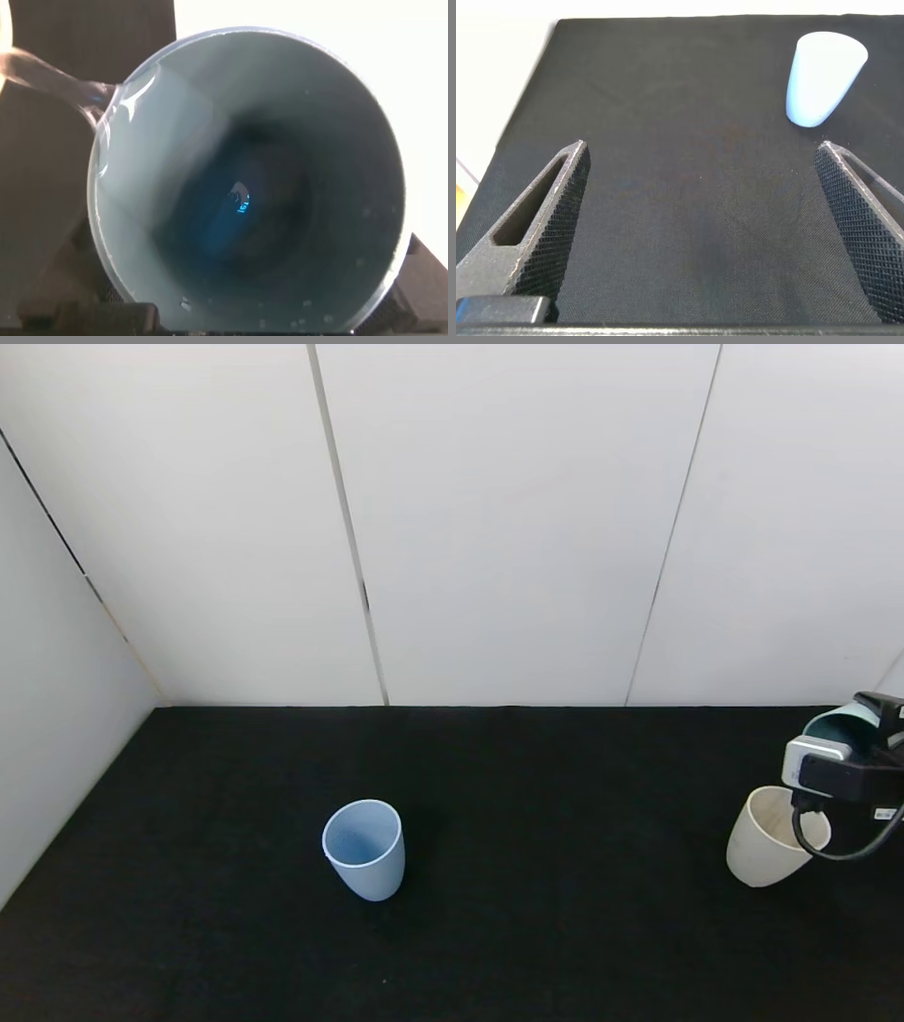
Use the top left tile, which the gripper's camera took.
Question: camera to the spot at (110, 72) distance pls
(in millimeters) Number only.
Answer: 288

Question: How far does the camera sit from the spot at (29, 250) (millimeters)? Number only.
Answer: 275

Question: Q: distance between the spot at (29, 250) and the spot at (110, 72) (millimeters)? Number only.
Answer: 186

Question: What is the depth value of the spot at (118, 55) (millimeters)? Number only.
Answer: 291

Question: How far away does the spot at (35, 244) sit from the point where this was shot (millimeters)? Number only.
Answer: 280

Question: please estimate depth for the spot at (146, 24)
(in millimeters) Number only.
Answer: 312

